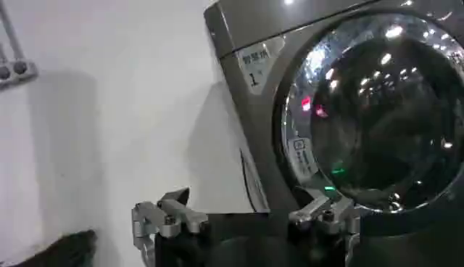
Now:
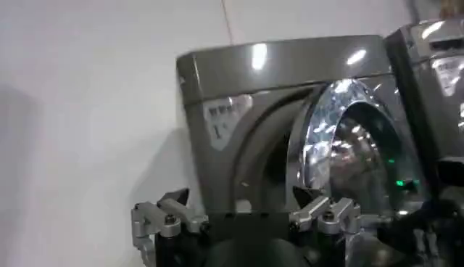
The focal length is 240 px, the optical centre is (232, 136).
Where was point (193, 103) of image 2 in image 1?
[227, 54]
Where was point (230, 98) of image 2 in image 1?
[262, 43]
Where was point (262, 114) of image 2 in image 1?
[297, 53]
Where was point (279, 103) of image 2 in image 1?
[314, 38]
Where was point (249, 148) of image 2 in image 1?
[287, 90]
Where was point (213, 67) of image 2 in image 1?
[241, 13]
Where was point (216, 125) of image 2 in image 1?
[251, 73]
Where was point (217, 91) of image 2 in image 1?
[249, 38]
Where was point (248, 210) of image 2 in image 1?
[292, 149]
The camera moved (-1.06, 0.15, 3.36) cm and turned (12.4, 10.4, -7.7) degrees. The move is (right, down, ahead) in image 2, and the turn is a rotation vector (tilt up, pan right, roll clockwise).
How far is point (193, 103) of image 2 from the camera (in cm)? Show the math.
Match in image 1: (227, 54)
Lens distortion: small
Corrected for the turn = (227, 54) rotated by (-12.4, -10.4, 7.7) degrees = (191, 105)
Shift in x = 191 − 193 = -2 px, too small to triangulate
Depth by eye ≈ 62.1 cm
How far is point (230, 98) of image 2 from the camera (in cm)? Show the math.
Match in image 1: (262, 43)
Lens distortion: small
Corrected for the turn = (262, 43) rotated by (-12.4, -10.4, 7.7) degrees = (226, 101)
Shift in x = 226 − 230 = -4 px, too small to triangulate
Depth by eye ≈ 63.0 cm
